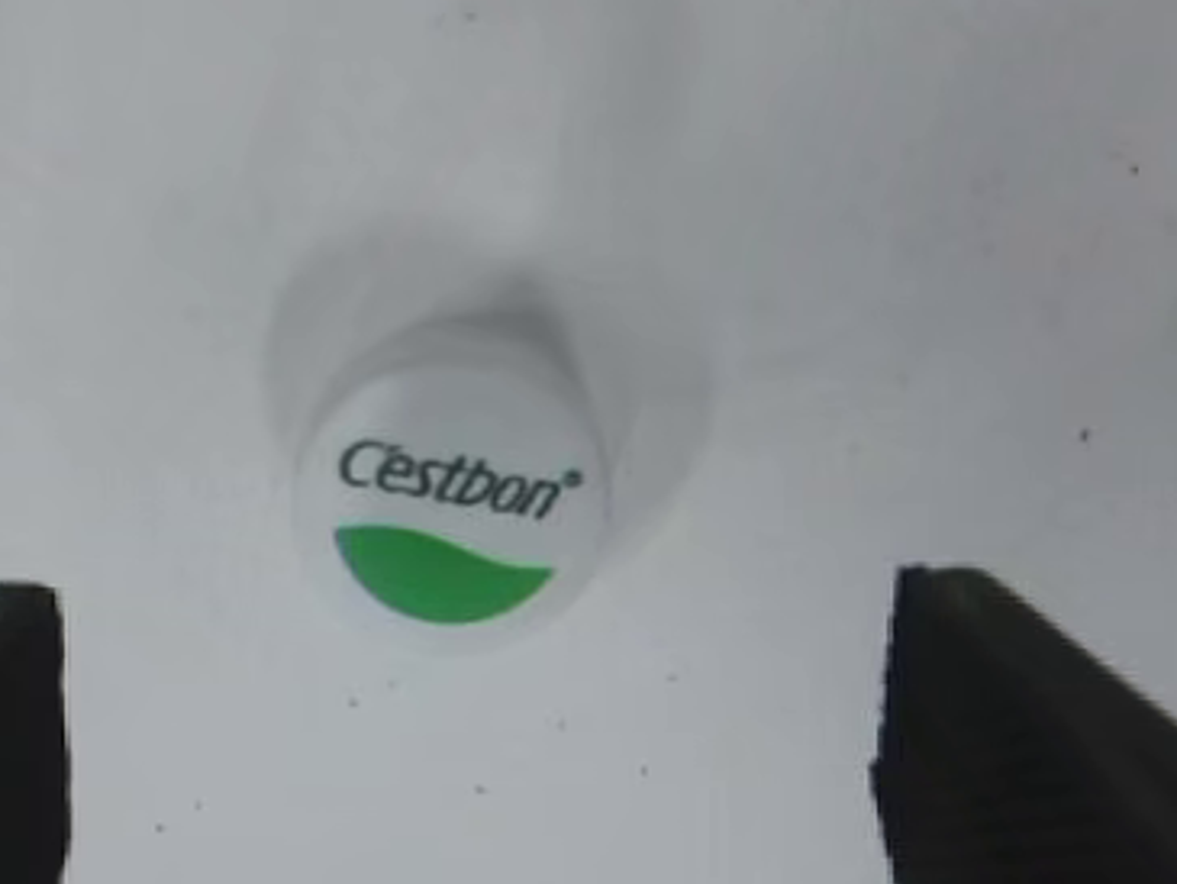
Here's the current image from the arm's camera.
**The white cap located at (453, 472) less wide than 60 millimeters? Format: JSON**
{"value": true}

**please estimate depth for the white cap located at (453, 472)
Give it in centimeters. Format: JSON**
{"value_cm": 15}

